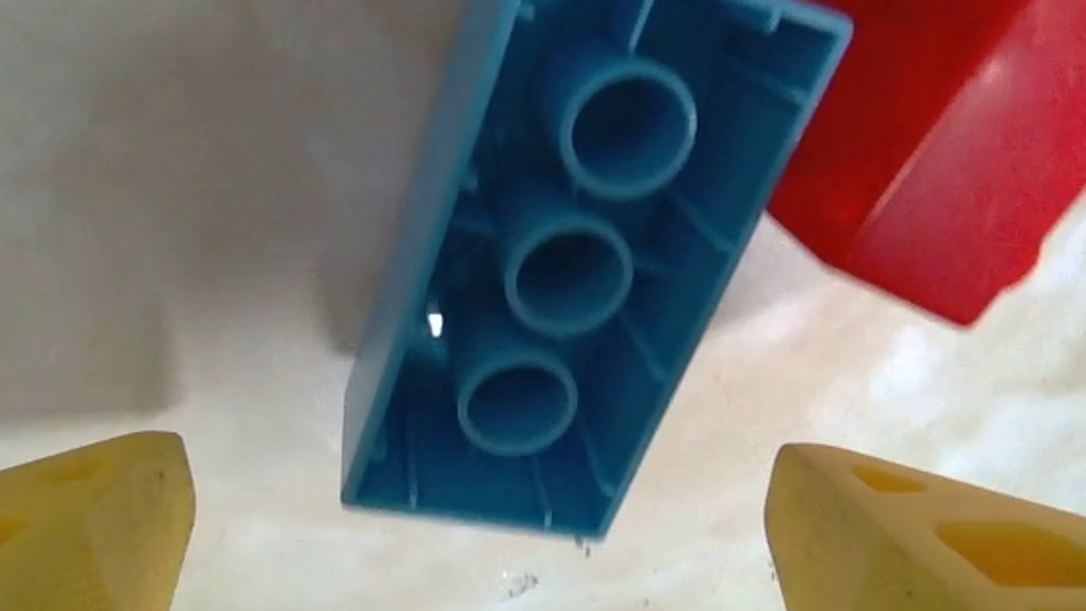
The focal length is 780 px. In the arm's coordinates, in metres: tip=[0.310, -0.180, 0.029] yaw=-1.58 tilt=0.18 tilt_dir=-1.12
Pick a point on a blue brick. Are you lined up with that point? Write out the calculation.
Blue brick: at (631, 91)
Where the gripper would land: (482, 477)
Error right in the image ≈ 0.015 m
Error up in the image ≈ 0.048 m
Image right, in the arm's axes = (cos(yaw), sin(yaw)) = (cos(-1.58), sin(-1.58)) = (-0.009, -1.000)
Image up, in the arm's axes = (-sin(yaw), cos(yaw)) = (1.000, -0.009)
Move = error right × image right + error up × image up = 0.015 × (-0.009, -1.000) + 0.048 × (1.000, -0.009) = (0.048, -0.015) m
New position = tip + move = (0.310, -0.180) + (0.048, -0.015) = (0.358, -0.195) m
Length of the move = √(0.048² + (-0.015)²) = 0.050 m
Lined up (within 0.02 m)? 0.050 ≥ 0.02, so no
